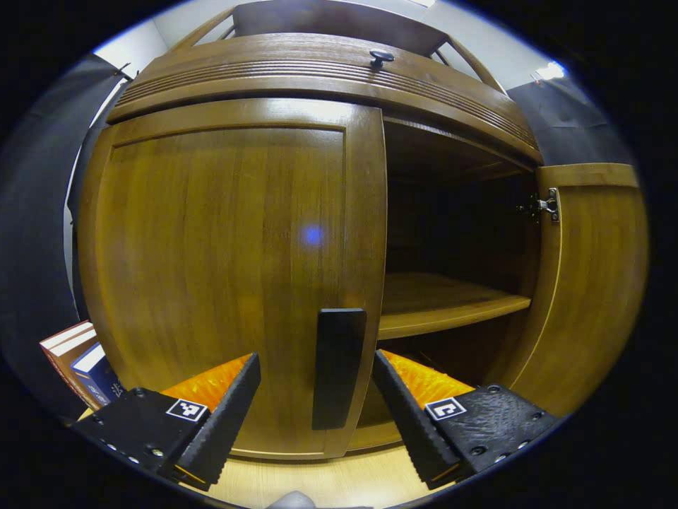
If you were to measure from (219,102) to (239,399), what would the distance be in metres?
0.24

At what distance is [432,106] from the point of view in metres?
0.17

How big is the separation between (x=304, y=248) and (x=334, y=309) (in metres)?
0.05

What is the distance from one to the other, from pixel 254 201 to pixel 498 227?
1.252 feet

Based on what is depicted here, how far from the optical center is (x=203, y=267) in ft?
0.47

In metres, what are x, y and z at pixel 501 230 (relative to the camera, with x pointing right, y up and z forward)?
(0.282, 0.048, 0.314)

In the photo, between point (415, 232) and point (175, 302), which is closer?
point (175, 302)

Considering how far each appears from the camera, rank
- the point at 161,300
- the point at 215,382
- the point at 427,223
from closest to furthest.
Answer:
the point at 215,382
the point at 161,300
the point at 427,223

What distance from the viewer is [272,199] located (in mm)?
149

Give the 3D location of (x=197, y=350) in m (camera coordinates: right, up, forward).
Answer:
(-0.117, -0.093, 0.147)

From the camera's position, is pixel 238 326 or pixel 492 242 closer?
pixel 238 326

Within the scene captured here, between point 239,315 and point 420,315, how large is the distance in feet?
0.57

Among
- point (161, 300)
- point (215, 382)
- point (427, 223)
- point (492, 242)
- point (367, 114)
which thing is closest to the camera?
point (215, 382)

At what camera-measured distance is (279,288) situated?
0.16 m

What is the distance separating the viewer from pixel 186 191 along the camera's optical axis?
0.435 ft

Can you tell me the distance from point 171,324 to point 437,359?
544 mm

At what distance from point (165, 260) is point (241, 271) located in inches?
2.53

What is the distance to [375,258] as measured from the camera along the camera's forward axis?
169 millimetres

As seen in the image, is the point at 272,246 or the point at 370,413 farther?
the point at 370,413

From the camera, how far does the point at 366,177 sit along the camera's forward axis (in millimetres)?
162

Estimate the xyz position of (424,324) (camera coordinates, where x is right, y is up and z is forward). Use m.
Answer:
(0.083, -0.075, 0.195)

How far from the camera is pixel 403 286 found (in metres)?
0.36

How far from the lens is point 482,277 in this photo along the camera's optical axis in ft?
1.19
